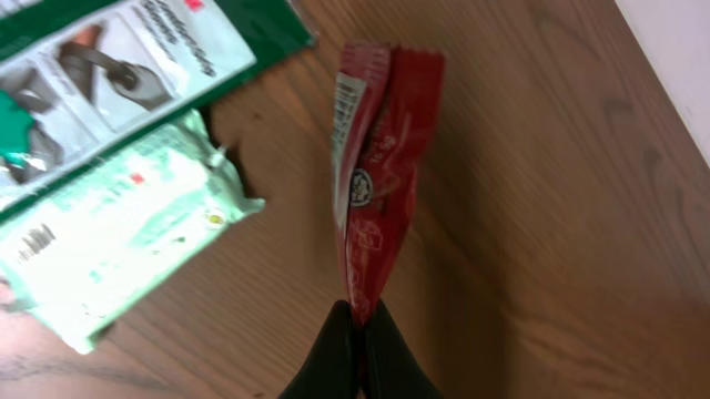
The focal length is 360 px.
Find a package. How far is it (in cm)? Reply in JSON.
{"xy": [102, 238], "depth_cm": 18.4}
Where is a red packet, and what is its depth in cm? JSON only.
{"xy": [391, 77], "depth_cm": 6.5}
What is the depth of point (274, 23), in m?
0.22
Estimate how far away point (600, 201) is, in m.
0.38
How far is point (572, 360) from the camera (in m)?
0.36
